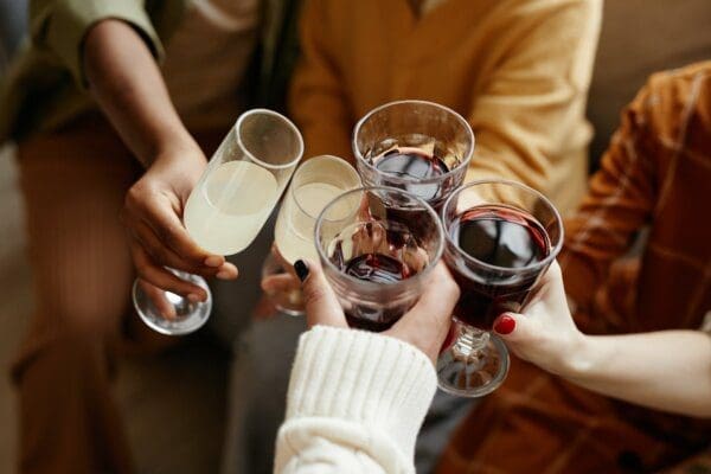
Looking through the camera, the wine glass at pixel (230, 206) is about 0.891 m away.
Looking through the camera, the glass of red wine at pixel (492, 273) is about 0.814 m away.
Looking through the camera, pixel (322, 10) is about 1.245 m away.
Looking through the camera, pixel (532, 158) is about 1.125 m away.
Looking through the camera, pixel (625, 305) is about 1.138 m away.
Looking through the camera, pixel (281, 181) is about 0.889 m away.
